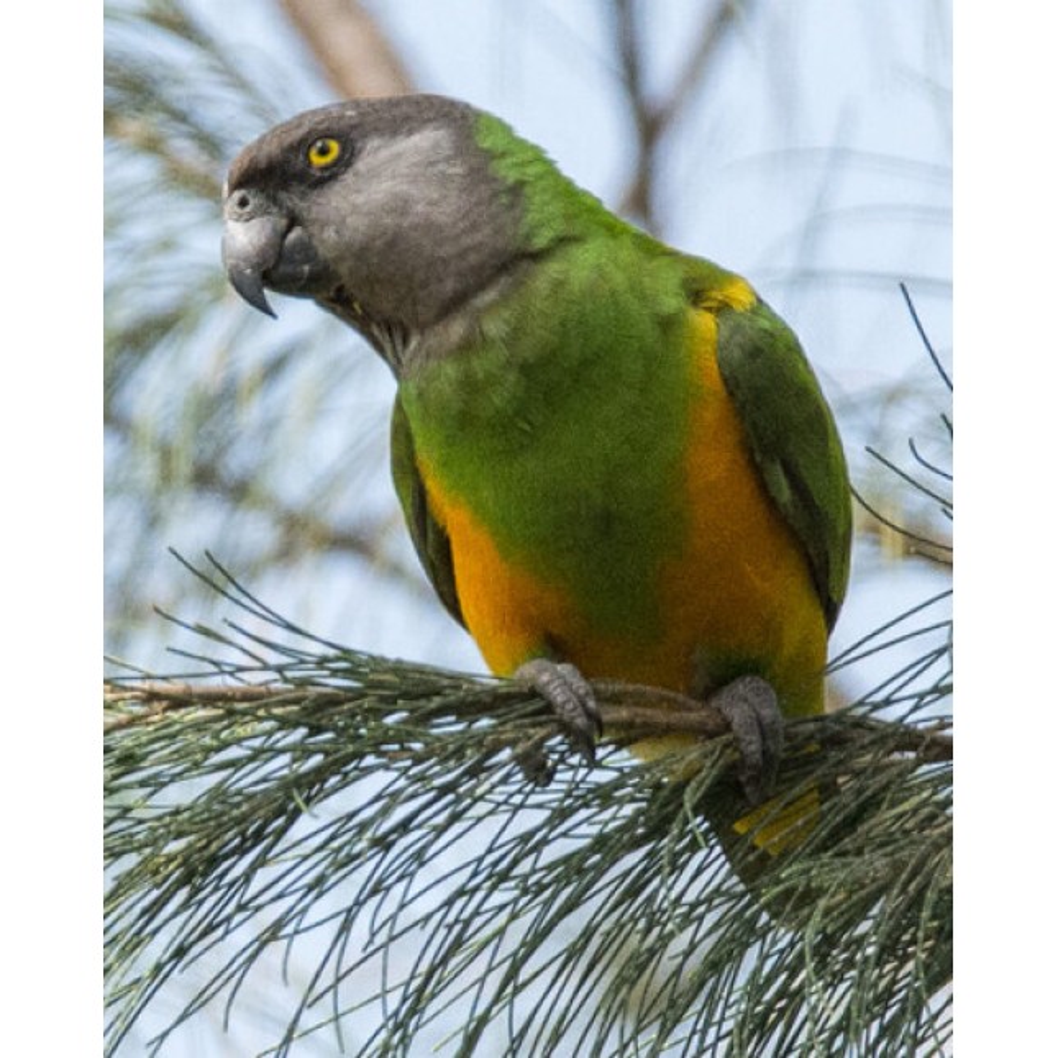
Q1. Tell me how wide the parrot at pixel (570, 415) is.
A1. About 7.6 cm across.

